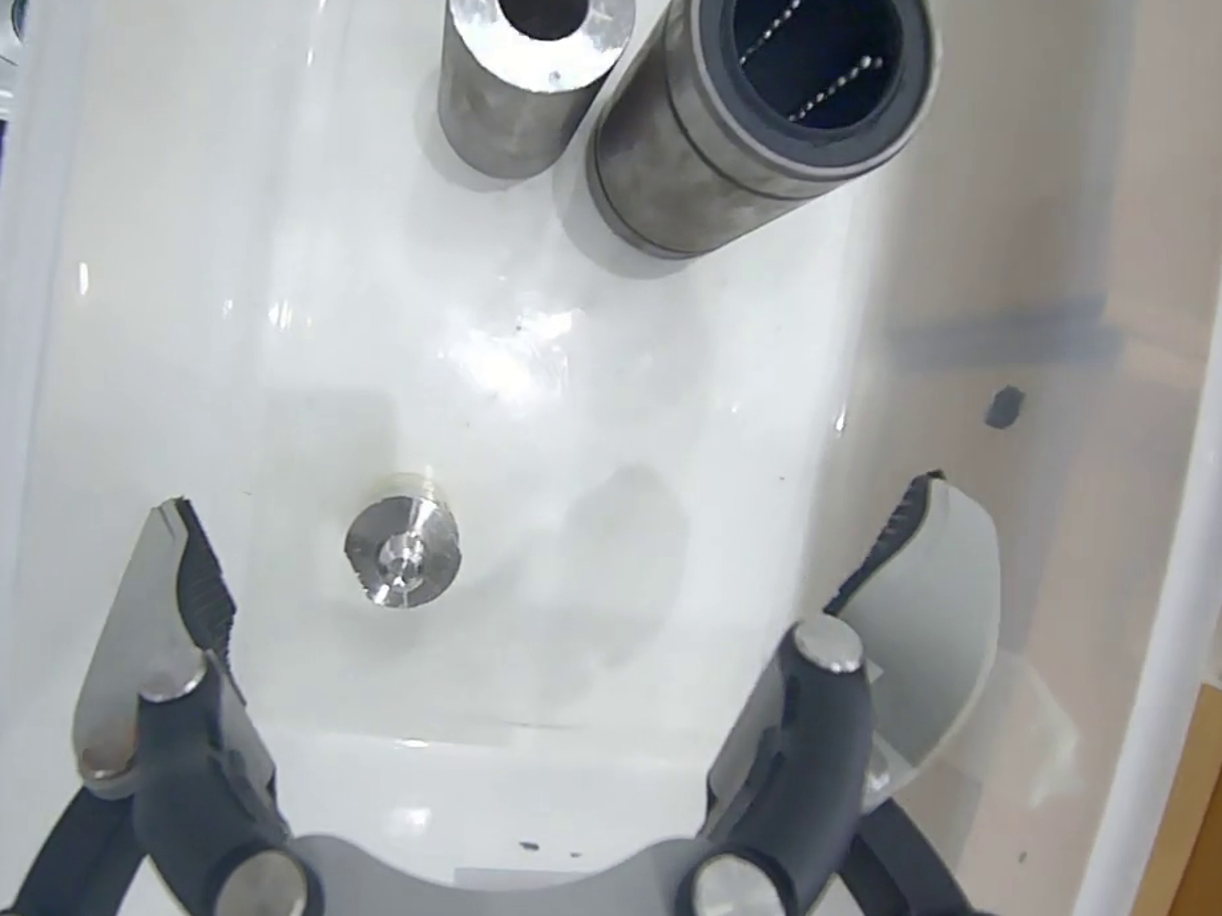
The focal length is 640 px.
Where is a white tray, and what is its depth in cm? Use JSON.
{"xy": [1216, 326], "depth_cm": 10.3}
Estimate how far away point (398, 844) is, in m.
0.19
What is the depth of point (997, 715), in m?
0.13
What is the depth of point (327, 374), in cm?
17.3
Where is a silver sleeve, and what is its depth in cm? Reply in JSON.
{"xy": [533, 29], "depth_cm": 13.4}
